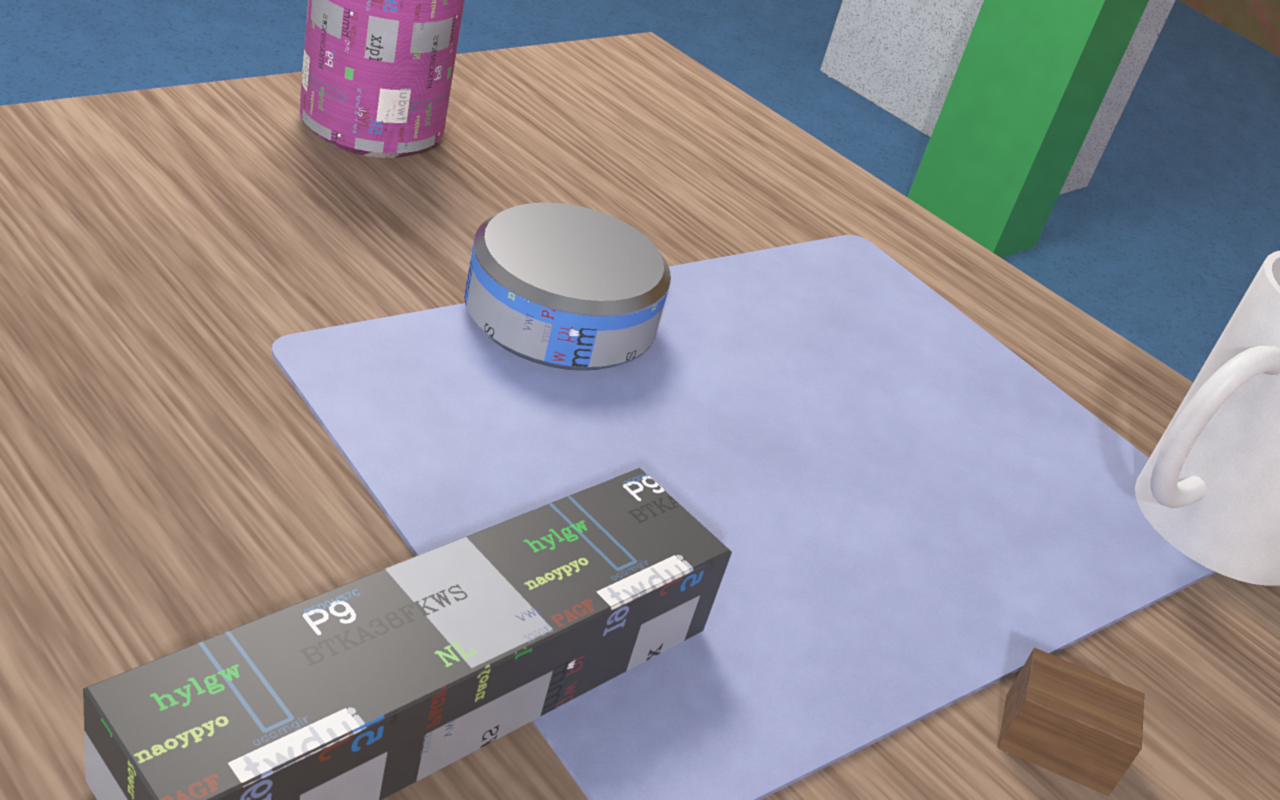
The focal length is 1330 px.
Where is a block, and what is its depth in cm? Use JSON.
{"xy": [1072, 721], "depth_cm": 42.2}
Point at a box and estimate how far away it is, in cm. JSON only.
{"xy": [411, 658], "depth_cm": 36.0}
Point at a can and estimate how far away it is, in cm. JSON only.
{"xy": [566, 286], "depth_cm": 53.6}
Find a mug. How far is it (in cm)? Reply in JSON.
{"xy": [1230, 451], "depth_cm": 52.0}
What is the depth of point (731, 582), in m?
0.47
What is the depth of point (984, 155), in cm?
206.7
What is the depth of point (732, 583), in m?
0.47
